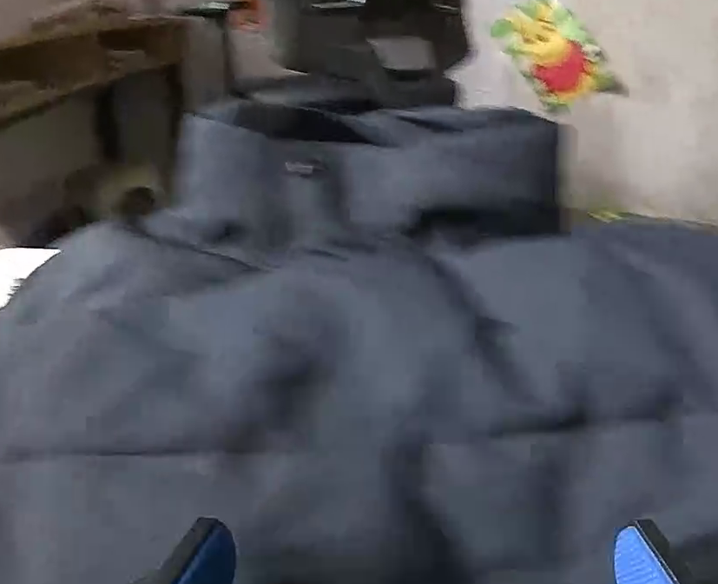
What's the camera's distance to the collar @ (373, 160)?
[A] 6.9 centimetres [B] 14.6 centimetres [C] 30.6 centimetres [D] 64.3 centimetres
[C]
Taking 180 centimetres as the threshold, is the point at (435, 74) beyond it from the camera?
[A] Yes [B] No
[B]
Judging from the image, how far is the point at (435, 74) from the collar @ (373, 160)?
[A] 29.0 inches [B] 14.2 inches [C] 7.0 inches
[A]
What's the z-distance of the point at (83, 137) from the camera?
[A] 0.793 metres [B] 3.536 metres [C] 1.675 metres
[C]
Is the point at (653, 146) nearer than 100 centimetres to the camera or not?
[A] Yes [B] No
[B]
